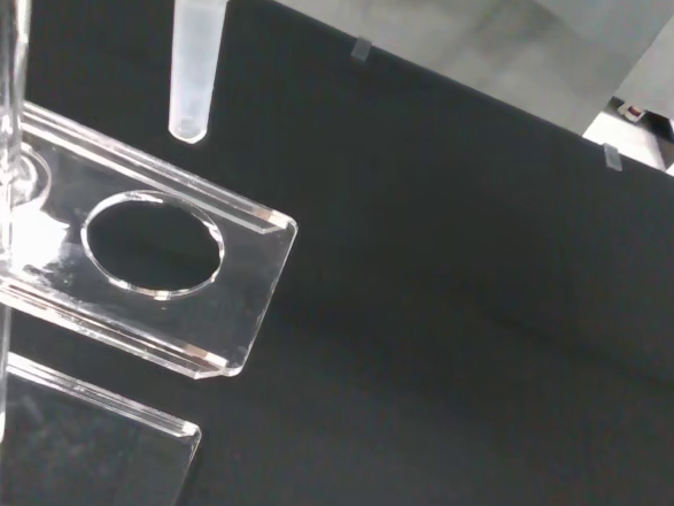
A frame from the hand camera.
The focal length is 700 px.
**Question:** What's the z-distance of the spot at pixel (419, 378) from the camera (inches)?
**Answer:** About 19.3 in.

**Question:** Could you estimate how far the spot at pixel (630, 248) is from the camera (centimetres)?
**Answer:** About 70.2 cm from the camera.

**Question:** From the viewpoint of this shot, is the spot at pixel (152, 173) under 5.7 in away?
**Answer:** nope

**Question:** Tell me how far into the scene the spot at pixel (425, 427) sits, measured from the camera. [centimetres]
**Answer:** I'd estimate 46.5 cm.

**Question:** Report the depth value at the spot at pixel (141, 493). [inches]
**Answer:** 14.5 in.

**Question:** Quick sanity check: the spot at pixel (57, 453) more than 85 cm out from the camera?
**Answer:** nope

